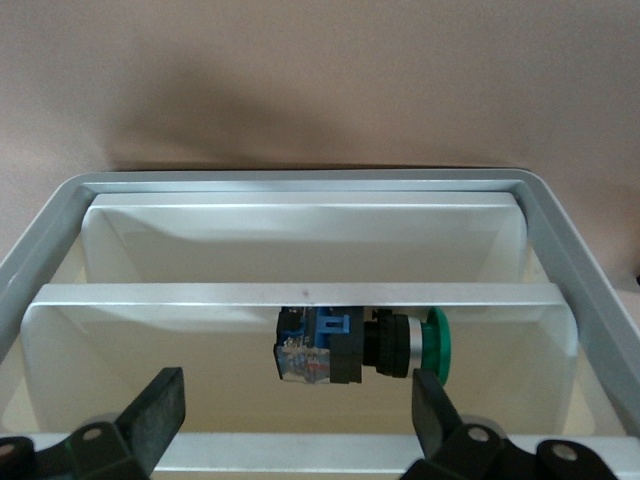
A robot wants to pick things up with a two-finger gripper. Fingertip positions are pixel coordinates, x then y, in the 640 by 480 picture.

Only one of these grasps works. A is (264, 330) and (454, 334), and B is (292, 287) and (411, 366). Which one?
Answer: A

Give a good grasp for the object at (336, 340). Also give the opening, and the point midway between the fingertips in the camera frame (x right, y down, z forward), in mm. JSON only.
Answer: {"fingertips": [[266, 338], [454, 337]], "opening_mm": 90, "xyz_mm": [18, 45, 186]}

